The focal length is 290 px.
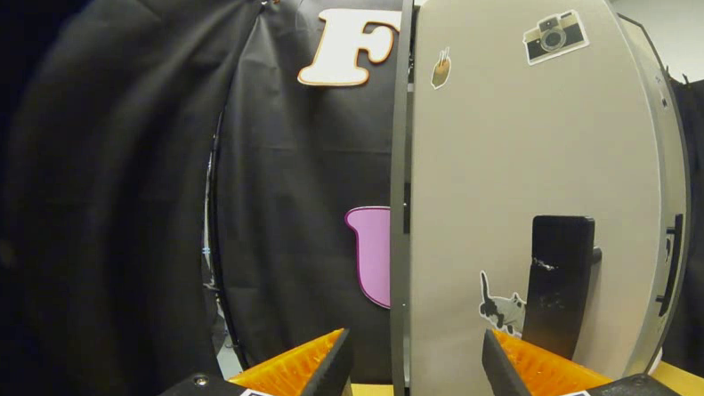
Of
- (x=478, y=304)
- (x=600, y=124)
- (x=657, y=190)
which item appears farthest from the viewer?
(x=478, y=304)

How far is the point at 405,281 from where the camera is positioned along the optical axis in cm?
29.6

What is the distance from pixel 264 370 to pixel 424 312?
0.697ft

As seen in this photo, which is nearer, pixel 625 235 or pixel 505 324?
pixel 625 235

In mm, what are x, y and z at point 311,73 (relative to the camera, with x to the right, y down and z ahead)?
(-115, -345, 641)

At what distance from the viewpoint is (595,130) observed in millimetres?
102

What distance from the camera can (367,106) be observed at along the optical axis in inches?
24.89

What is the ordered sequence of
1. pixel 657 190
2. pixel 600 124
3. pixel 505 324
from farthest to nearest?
pixel 505 324
pixel 600 124
pixel 657 190

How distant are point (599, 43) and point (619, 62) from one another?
0.021 meters

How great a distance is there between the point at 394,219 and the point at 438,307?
116 mm

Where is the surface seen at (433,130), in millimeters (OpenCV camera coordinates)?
(78, -77, 264)

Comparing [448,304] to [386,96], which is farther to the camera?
[386,96]

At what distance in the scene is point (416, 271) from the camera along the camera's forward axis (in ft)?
0.932

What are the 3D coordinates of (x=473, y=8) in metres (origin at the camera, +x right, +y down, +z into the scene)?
(0.104, -0.220, 0.206)

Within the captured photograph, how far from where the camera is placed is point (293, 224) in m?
0.656

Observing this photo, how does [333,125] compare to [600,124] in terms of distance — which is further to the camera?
[333,125]

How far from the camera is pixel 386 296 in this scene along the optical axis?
2.074 feet

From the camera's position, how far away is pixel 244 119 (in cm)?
65.0

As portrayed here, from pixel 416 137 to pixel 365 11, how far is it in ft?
2.037

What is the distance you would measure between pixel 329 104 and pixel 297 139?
0.119 m

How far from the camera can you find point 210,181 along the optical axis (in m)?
0.618

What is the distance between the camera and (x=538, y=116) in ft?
0.471

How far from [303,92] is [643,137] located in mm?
689
